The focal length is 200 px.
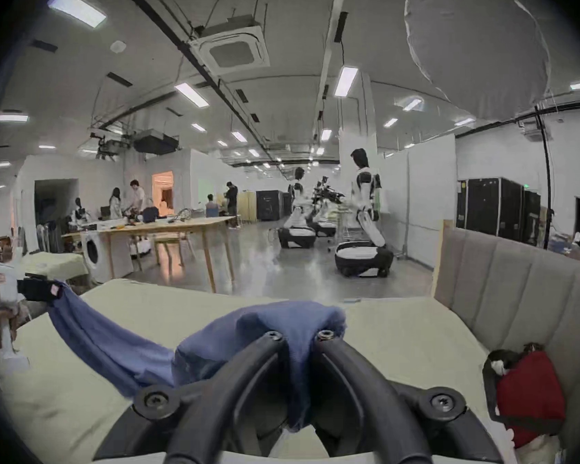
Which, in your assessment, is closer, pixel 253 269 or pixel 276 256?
pixel 253 269

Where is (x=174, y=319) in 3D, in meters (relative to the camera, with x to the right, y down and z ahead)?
(-0.481, 0.349, 0.659)

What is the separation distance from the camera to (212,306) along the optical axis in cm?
79.0

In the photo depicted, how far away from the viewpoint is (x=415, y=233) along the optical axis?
253.1 cm

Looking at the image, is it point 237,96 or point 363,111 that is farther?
point 237,96

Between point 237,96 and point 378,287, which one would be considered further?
point 237,96

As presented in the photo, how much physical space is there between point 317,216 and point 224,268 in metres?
2.882

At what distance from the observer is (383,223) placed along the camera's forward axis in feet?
11.517

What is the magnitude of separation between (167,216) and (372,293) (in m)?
2.450

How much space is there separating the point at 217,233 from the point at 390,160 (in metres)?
5.332

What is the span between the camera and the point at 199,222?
5.844 ft

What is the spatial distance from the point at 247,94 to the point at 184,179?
12.806 ft

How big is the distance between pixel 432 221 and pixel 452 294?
6.616 feet

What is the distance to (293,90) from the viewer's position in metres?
5.807

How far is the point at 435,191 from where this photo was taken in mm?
2029

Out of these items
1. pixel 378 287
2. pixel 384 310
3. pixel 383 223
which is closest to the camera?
pixel 384 310

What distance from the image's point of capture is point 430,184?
6.959 feet

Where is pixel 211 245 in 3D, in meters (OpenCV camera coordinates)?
(-1.825, 0.307, 4.330)

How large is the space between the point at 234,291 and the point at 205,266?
43.86 inches

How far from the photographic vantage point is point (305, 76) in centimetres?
496.7

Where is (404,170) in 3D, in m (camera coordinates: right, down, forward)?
(1.827, -1.020, 2.707)

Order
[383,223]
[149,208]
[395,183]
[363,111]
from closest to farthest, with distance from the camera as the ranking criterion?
[149,208]
[395,183]
[383,223]
[363,111]

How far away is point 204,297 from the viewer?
0.886 metres
